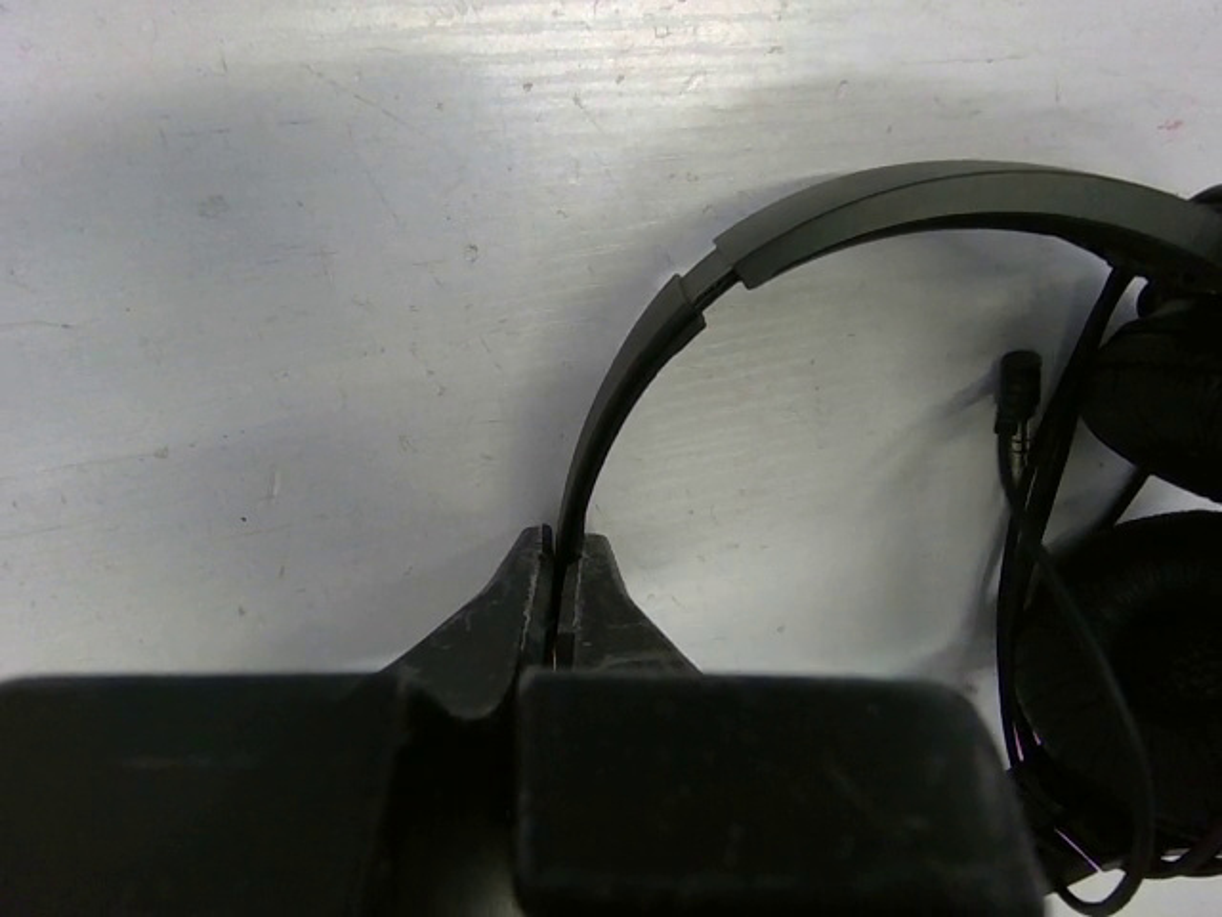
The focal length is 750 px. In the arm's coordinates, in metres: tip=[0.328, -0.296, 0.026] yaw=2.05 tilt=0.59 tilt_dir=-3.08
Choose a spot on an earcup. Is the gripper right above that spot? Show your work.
Earcup: pixel (1142, 577)
Spot straight below the gripper: (562, 536)
Offset right in the image ~ 0.118 m
Offset up in the image ~ -0.009 m
Image right, in the arm's axes = (cos(yaw), sin(yaw)) = (cos(2.05), sin(2.05)) = (-0.461, 0.887)
Image up, in the arm's axes = (-sin(yaw), cos(yaw)) = (-0.887, -0.461)
Move = offset right * image right + offset up * image up = 0.118 * (-0.461, 0.887) + (-0.009) * (-0.887, -0.461) = (-0.046, 0.109) m
Target = tip + move = (0.328, -0.296) + (-0.046, 0.109) = (0.282, -0.187) m
Length of the move = sqrt((-0.046)**2 + 0.109**2) = 0.118 m
Lined up (within 0.02 m)? 0.118 >= 0.02, so no
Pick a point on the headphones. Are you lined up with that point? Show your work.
Headphones: pixel (1110, 625)
Spot straight below the gripper: (562, 536)
Offset right in the image ~ 0.112 m
Offset up in the image ~ -0.019 m
Image right, in the arm's axes = (cos(yaw), sin(yaw)) = (cos(2.05), sin(2.05)) = (-0.461, 0.887)
Image up, in the arm's axes = (-sin(yaw), cos(yaw)) = (-0.887, -0.461)
Move = offset right * image right + offset up * image up = 0.112 * (-0.461, 0.887) + (-0.019) * (-0.887, -0.461) = (-0.035, 0.108) m
Target = tip + move = (0.328, -0.296) + (-0.035, 0.108) = (0.293, -0.188) m
Length of the move = sqrt((-0.035)**2 + 0.108**2) = 0.114 m
Lined up (within 0.02 m)? 0.114 >= 0.02, so no
